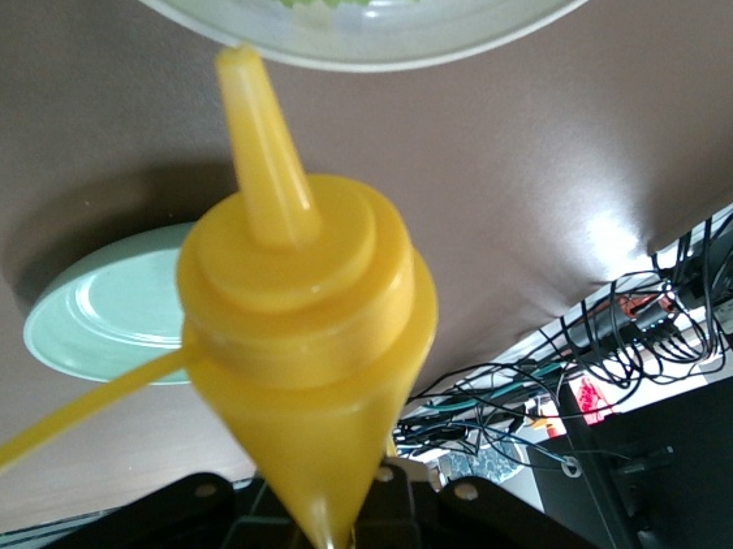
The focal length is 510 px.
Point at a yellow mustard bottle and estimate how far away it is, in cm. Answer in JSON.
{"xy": [307, 293], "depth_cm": 7.9}
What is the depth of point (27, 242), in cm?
23.3
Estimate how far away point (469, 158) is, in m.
0.277
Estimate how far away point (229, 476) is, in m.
1.031
